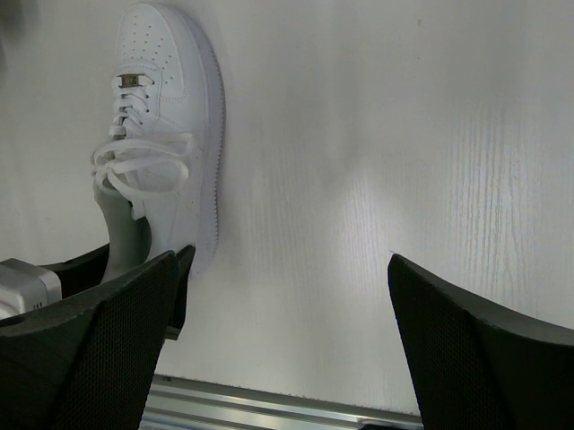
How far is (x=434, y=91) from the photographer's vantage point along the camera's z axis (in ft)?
0.998

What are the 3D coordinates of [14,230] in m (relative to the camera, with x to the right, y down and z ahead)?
(-0.395, 0.023, 0.502)

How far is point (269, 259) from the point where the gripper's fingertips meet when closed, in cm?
24.1

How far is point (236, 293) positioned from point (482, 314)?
351mm

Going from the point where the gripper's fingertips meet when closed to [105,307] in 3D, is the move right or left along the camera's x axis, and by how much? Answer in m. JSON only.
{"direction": "left", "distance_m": 0.043}

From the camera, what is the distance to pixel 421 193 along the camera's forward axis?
325 mm

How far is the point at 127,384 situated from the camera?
0.101 metres

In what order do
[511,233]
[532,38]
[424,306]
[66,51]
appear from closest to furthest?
[424,306] < [532,38] < [511,233] < [66,51]

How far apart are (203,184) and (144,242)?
82 mm

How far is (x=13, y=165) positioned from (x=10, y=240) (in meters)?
0.116

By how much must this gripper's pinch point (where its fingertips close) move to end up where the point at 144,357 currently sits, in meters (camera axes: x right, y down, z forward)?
(-0.043, 0.028, -0.037)

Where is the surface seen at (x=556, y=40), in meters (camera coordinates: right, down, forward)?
(0.209, -0.136, 0.272)

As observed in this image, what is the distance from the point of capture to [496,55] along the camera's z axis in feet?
0.935

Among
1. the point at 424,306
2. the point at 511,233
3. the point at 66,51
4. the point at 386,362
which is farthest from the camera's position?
the point at 66,51

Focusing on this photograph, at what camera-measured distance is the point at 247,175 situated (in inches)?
14.71

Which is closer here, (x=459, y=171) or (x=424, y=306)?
(x=424, y=306)

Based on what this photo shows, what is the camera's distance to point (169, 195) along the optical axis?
1.005ft

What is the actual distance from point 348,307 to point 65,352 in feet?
1.069

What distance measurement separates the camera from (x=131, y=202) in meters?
0.287

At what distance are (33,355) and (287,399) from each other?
40.9cm

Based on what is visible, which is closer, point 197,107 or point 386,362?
point 197,107

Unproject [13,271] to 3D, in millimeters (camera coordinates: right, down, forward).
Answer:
(-159, 33, 200)

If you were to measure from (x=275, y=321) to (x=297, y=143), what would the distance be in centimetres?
20.1

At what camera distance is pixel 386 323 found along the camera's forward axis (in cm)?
36.2

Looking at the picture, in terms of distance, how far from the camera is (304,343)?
39.6 cm

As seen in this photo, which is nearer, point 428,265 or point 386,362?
point 428,265

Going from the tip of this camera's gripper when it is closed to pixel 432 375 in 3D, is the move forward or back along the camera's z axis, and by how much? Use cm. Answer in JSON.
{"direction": "back", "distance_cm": 4.8}
